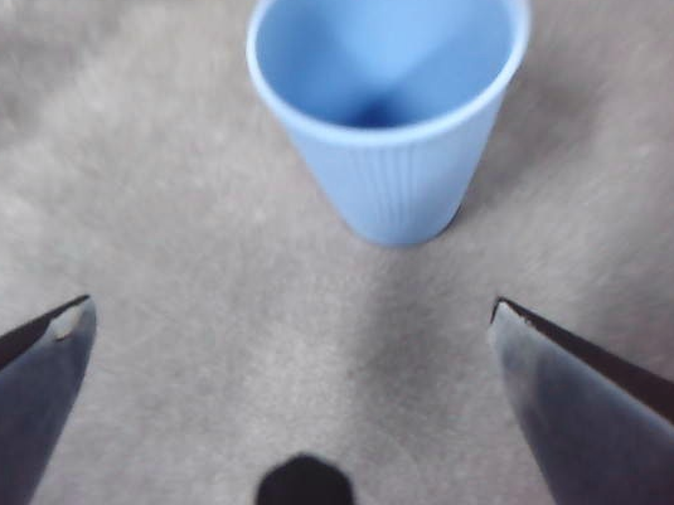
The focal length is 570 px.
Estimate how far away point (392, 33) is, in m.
0.209
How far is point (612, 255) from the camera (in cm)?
22.8
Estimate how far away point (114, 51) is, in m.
0.342
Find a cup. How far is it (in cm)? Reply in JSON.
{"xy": [388, 77], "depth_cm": 22.6}
